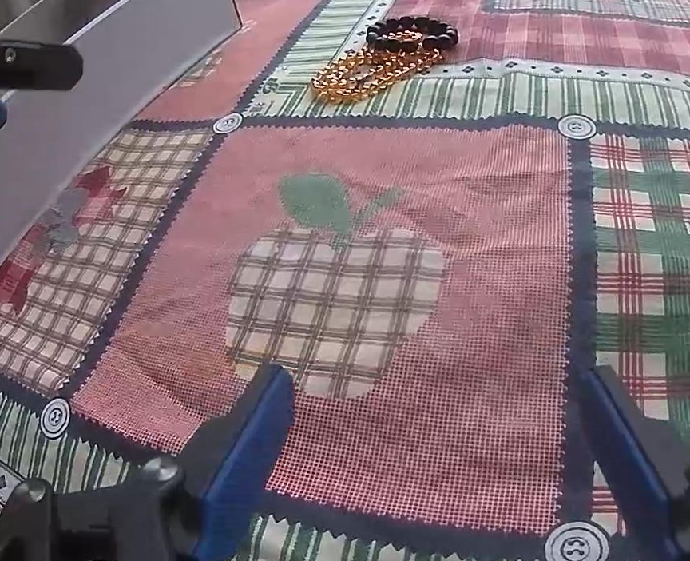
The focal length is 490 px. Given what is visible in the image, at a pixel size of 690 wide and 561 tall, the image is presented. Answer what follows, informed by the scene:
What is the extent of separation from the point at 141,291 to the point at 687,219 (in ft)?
1.00

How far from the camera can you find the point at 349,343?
0.723 ft

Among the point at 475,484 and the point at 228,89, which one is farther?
the point at 228,89

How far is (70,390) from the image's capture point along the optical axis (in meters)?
0.24

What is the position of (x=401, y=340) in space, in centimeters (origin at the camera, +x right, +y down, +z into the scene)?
(2.4, 2.6, 21.3)

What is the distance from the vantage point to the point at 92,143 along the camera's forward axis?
370 millimetres

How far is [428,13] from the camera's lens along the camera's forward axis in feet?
1.27

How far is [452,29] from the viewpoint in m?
0.35

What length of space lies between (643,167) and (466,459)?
0.626ft

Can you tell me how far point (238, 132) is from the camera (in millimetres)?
341

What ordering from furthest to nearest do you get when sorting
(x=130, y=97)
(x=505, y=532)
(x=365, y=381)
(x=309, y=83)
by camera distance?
(x=130, y=97) > (x=309, y=83) > (x=365, y=381) > (x=505, y=532)

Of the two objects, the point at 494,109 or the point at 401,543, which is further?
the point at 494,109

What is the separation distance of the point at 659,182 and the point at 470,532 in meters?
0.21

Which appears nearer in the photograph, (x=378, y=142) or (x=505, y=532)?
(x=505, y=532)

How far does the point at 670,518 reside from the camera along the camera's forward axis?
6.0cm

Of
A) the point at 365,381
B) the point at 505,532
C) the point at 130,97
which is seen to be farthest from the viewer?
the point at 130,97

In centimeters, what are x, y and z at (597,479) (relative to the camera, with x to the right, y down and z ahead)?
(9.2, 7.8, 15.7)

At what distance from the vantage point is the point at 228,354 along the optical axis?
23.3 cm

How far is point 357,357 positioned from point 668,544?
16.2 cm

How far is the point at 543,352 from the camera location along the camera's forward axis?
19.3 cm

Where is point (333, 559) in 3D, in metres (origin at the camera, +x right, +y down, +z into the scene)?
(-0.009, 0.104, 0.164)

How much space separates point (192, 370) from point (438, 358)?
119 mm
